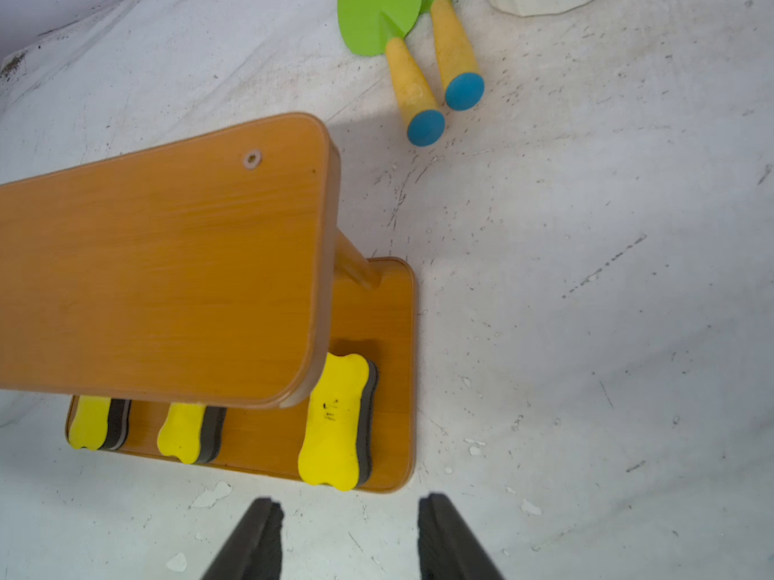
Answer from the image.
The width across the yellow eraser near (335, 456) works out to 3.7cm.
